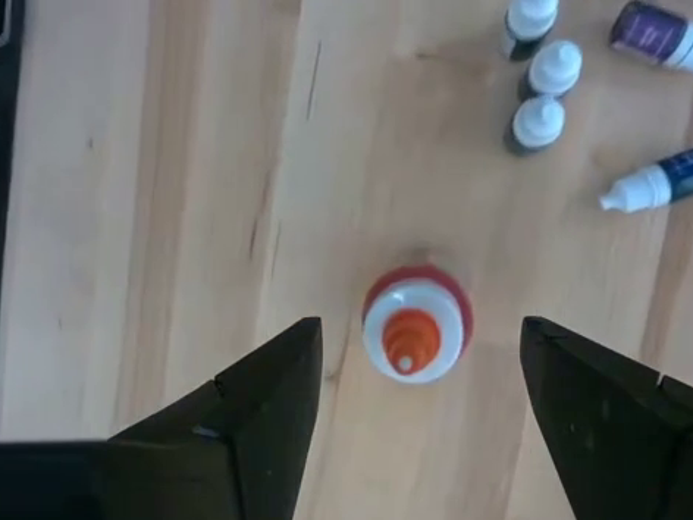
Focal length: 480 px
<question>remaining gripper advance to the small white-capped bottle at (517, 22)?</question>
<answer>That'd be 101mm.</answer>
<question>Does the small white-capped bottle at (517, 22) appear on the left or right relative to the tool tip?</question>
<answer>The small white-capped bottle at (517, 22)? right.</answer>
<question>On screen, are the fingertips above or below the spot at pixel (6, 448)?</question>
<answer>The fingertips appear above the spot at pixel (6, 448) in the photo.</answer>
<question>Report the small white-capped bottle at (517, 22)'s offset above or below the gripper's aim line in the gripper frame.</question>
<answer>It's 77mm up in the gripper's frame.</answer>
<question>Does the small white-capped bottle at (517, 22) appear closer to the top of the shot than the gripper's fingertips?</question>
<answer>Yes.</answer>
